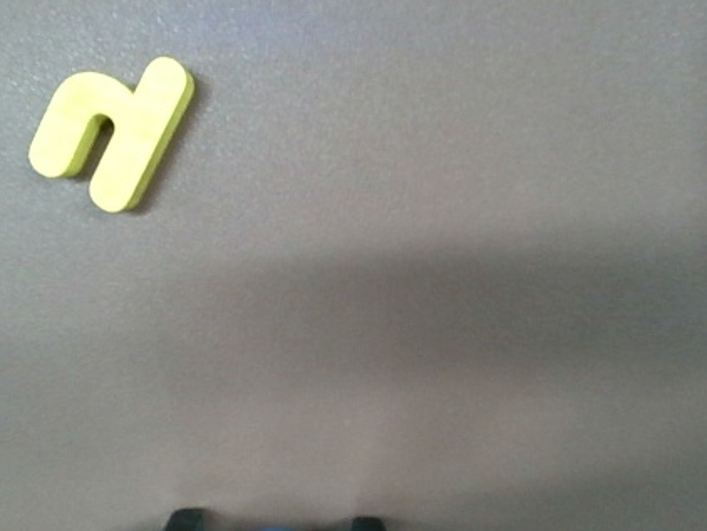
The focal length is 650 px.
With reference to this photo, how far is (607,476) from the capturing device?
147 millimetres

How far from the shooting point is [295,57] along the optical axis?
0.459ft

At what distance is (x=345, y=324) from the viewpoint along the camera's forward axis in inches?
5.71

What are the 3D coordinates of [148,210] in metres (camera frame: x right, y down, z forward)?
(-0.046, -0.012, 0.143)

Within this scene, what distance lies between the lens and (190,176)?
0.143m

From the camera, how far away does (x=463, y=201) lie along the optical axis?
14.2 centimetres

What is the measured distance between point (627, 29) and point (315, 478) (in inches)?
4.64

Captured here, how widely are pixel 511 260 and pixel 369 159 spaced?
0.124 feet

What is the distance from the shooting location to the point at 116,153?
0.134 metres

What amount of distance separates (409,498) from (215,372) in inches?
2.13

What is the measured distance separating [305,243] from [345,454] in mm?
50

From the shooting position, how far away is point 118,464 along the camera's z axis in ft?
0.489

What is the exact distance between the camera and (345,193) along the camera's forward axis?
142mm

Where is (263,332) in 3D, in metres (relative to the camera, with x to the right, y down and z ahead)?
(-0.020, 0.015, 0.146)

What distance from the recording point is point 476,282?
144 mm

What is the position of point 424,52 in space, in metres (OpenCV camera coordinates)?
(0.015, -0.044, 0.140)

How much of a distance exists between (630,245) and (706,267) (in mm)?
17
